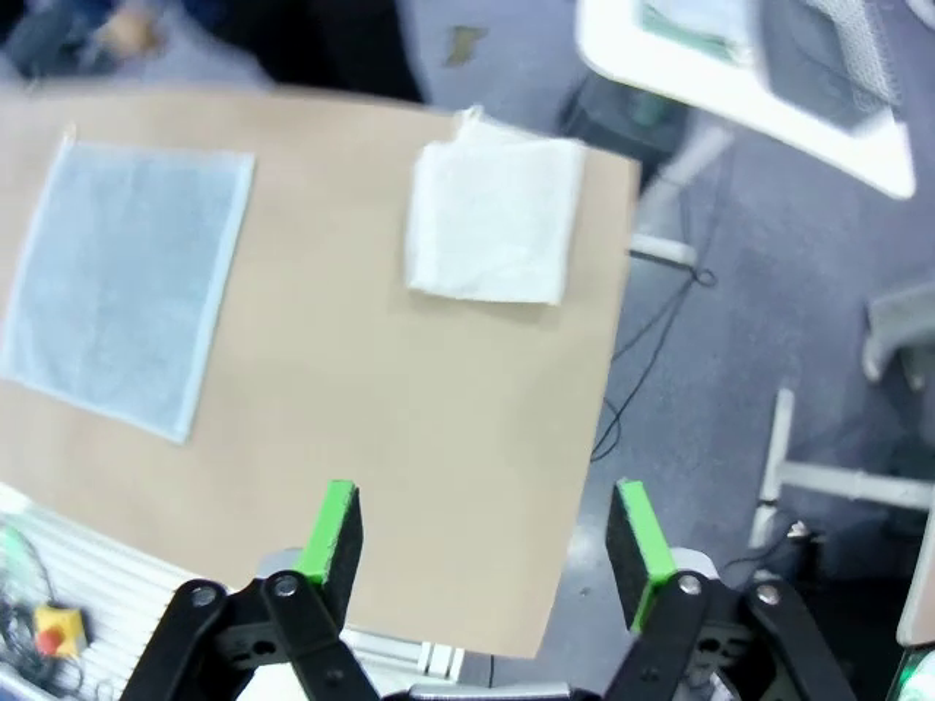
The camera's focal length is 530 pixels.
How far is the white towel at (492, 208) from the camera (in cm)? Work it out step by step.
True span: about 18.0 cm
Edge pixels: (411, 194), (573, 222)
Span in pixels = sqrt((573 - 411)^2 + (222 - 194)^2) = 164 px
Distance from the camera = focal length * true span / span in pixels = 530 * 18.0 / 164 = 58.2 cm
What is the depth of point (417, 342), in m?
0.562
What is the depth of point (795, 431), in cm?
149.8
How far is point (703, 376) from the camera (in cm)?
149.5
